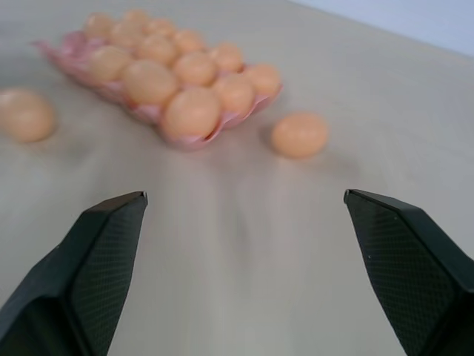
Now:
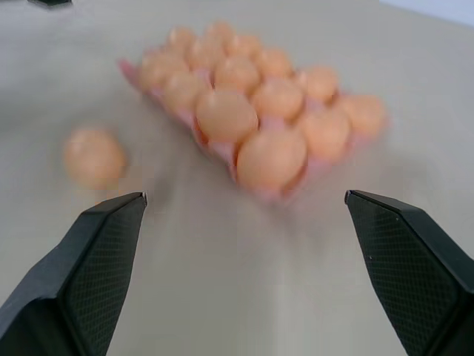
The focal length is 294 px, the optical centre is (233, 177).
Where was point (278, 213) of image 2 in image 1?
[198, 158]
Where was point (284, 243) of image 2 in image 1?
[205, 178]
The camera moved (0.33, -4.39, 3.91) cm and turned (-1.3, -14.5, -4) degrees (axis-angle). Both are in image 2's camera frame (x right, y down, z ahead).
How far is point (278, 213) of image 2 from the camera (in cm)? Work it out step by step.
Match in image 1: (198, 158)
Lens distortion: small
Without the rotation = (198, 158) rotated by (1.3, 14.5, 4) degrees = (274, 151)
Disparity in y = 151 - 213 = -62 px
Pixels from centre = 151 - 177 = -26 px
Depth = (focal length * move down - pixels from centre * move ahead) / disparity = (294 * (-4.39) - (-26) * 3.91) / (-62) = (-1290.66 - (-101.66)) / (-62) = -1189 / (-62) = 19.2 cm
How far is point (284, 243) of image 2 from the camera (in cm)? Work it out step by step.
Match in image 1: (205, 178)
Lens distortion: small
Without the rotation = (205, 178) rotated by (1.3, 14.5, 4) degrees = (280, 172)
Disparity in y = 172 - 243 = -71 px
Pixels from centre = 172 - 177 = -5 px
Depth = (focal length * move down - pixels from centre * move ahead) / disparity = (294 * (-4.39) - (-5) * 3.91) / (-71) = (-1290.66 - (-19.55)) / (-71) = -1271.11 / (-71) = 17.9 cm
